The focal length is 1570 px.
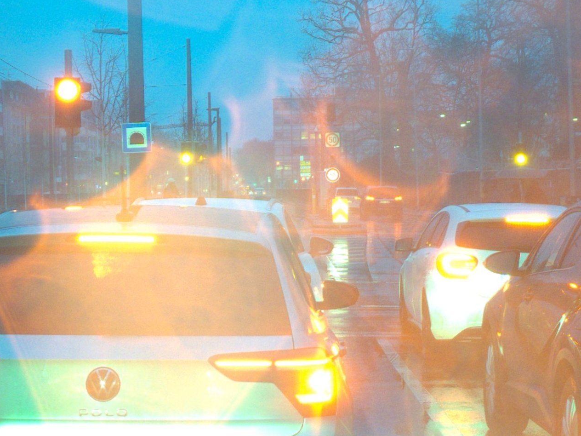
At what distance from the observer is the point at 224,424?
17.0 feet

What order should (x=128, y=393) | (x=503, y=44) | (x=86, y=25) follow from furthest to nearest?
(x=86, y=25), (x=503, y=44), (x=128, y=393)

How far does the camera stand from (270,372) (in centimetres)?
515

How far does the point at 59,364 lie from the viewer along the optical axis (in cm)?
515

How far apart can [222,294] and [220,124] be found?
26826mm

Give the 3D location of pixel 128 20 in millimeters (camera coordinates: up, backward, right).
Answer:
(3926, -31552, -3249)

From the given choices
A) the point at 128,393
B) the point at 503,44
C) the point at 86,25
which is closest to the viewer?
the point at 128,393

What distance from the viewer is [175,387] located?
515 centimetres

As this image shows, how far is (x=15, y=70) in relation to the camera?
31.4 metres

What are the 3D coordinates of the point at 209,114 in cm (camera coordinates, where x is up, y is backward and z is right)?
(208, -3180, -164)

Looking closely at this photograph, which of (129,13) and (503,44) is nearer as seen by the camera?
(503,44)

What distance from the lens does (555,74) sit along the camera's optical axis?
13.6 m

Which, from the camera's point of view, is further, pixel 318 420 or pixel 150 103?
pixel 150 103

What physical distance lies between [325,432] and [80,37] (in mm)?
26949

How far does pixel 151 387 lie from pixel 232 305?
0.37m

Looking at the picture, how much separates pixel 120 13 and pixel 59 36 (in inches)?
52.4

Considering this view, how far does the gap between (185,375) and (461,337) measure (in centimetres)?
879

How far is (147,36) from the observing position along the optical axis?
3166 cm

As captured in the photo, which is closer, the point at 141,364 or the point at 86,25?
the point at 141,364

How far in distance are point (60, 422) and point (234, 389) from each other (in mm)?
577

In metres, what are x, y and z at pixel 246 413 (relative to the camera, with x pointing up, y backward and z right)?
(-0.64, -5.17, -0.15)

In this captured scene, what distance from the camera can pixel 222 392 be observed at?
5190 mm

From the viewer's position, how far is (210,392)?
518 cm
